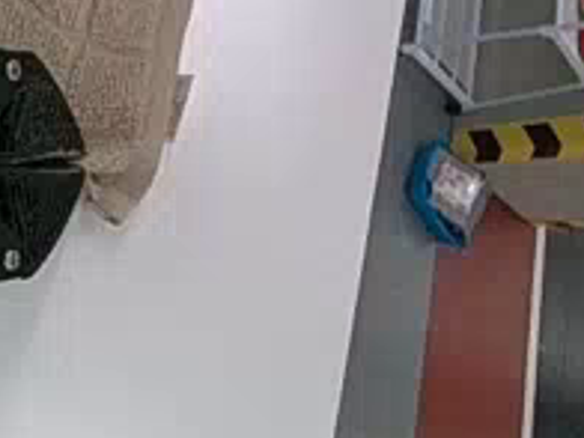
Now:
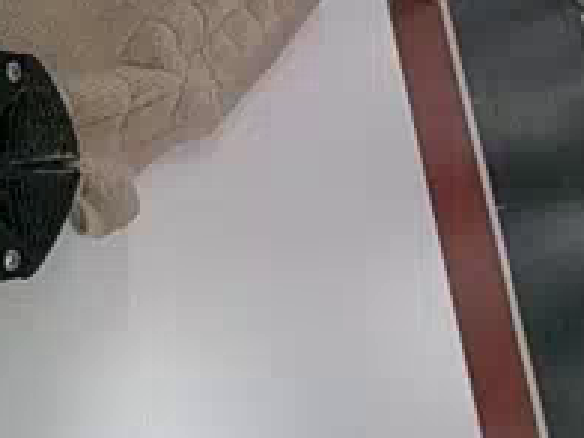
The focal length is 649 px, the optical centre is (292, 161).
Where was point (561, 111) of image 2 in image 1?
out of view
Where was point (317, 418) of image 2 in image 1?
out of view
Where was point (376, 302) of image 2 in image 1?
out of view
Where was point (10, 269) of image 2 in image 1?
on the gripper
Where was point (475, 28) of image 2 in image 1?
[569, 265]
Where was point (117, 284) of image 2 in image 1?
out of view
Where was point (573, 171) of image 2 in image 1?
out of view
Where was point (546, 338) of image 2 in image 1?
out of view
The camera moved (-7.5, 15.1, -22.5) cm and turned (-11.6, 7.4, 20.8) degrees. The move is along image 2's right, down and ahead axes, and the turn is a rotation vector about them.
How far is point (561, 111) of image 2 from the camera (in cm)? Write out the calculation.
Same point in image 1: out of view, so can't triangulate
Depth by eye ≈ 460.4 cm
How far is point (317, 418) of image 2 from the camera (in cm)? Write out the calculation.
Same point in image 1: out of view, so can't triangulate
Depth by eye ≈ 35.6 cm
